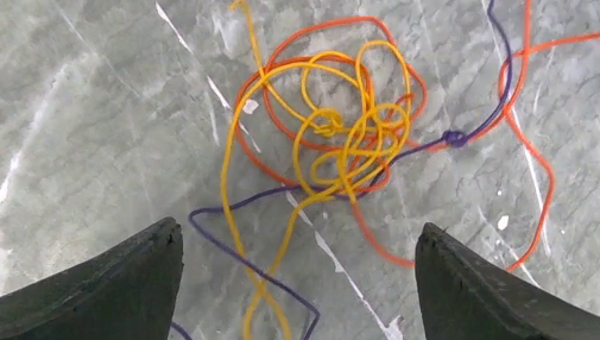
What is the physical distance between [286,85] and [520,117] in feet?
0.426

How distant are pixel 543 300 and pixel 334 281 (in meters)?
0.154

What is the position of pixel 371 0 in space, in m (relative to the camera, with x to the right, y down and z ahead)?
(0.036, -0.086, 0.258)

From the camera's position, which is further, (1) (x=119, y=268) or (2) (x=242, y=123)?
(2) (x=242, y=123)

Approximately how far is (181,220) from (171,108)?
4.9 cm

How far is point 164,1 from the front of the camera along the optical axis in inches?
9.14

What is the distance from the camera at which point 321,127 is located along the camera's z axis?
0.797ft

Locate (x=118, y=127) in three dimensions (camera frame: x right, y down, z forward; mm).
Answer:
(-77, -18, 221)

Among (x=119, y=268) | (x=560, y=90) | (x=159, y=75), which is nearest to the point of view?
(x=119, y=268)

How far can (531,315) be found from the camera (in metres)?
0.080

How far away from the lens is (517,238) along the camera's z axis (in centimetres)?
26.4

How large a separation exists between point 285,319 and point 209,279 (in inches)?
1.51

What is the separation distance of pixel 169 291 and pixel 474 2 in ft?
0.737

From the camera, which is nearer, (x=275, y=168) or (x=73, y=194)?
(x=73, y=194)

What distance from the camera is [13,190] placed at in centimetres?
20.9

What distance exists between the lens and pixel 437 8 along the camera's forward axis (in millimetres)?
267

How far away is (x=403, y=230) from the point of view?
0.816 feet

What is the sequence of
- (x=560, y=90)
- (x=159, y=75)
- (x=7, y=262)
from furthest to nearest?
1. (x=560, y=90)
2. (x=159, y=75)
3. (x=7, y=262)

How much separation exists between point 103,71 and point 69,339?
162mm

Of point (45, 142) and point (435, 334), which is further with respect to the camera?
point (45, 142)

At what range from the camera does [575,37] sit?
11.35 inches

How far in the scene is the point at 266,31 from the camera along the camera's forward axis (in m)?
0.243

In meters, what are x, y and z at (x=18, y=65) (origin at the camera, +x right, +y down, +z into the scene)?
(-0.116, -0.043, 0.214)
